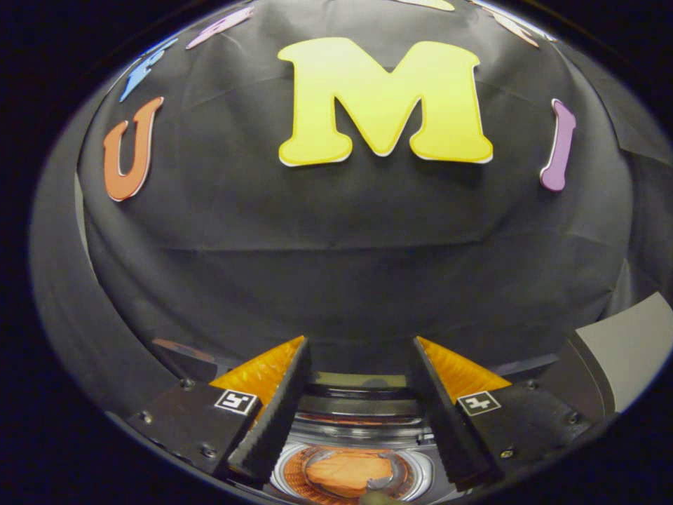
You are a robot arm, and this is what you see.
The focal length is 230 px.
the surface at (252, 341) observed depth: 0.582 metres
distance from the surface at (527, 144) to the small square marker tag @ (235, 401): 0.583 metres
est. distance the surface at (323, 356) to the surface at (284, 117): 0.664 metres
viewer distance to the small square marker tag @ (235, 401): 0.063 metres
Euclidean the surface at (252, 341)–the surface at (512, 339): 0.830 metres
depth order the surface at (323, 356) vs the surface at (260, 161) - farther: The surface at (323, 356)
